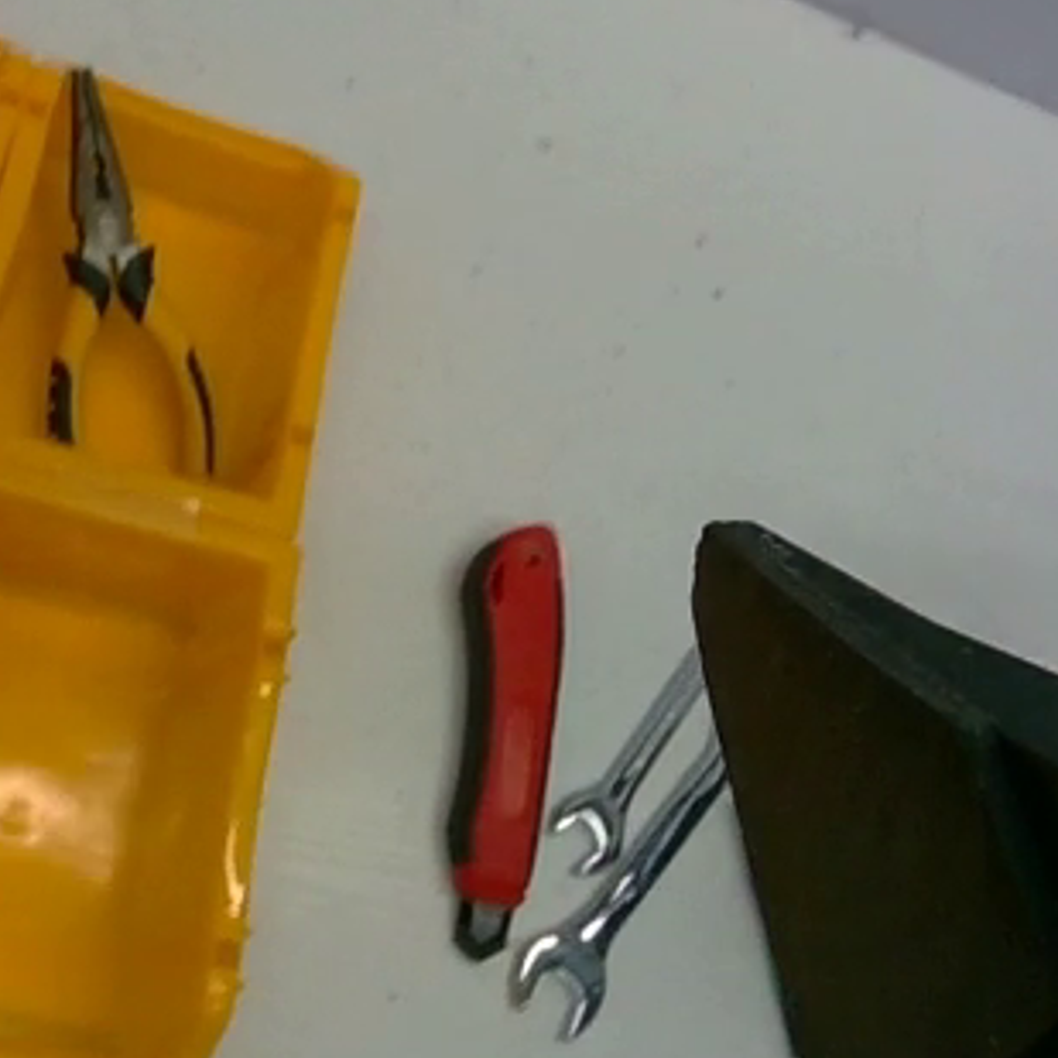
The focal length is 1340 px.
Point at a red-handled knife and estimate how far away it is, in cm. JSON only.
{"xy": [511, 587], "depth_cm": 50.4}
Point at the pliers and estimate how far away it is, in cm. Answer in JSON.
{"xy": [107, 261], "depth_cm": 47.1}
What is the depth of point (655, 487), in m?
0.571
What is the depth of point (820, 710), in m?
0.111
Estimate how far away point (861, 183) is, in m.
0.687
